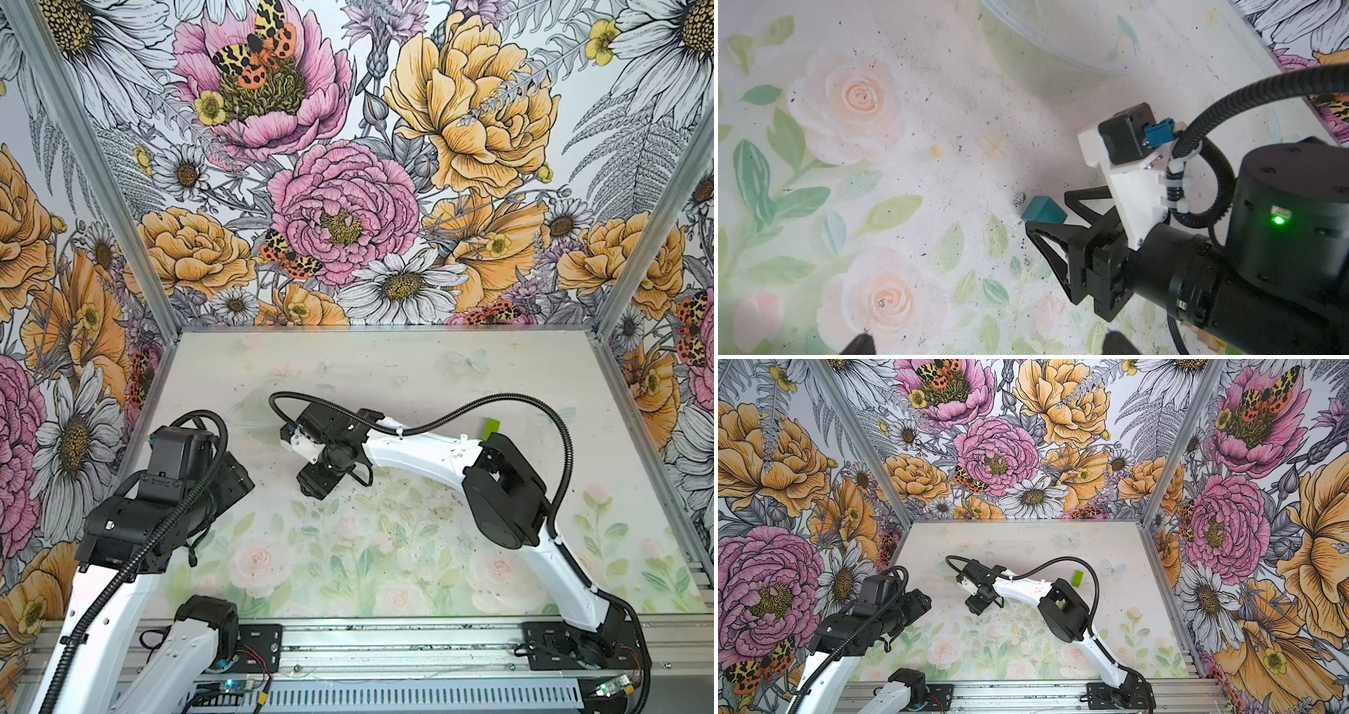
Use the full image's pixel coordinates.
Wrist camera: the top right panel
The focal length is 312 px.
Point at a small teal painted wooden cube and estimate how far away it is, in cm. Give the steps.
Pixel: (1042, 212)
Edge pixels: (1026, 207), (1063, 210)
Size in pixels = sqrt((1063 - 1026)**2 + (210 - 207)**2) = 37 px
Real size ~ 3.9 cm
Distance = focal length * real size / size in pixels = 312 * 3.9 / 37 = 32.9 cm
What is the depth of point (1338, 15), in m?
0.488
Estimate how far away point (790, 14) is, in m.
0.267
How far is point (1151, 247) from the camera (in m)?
0.229
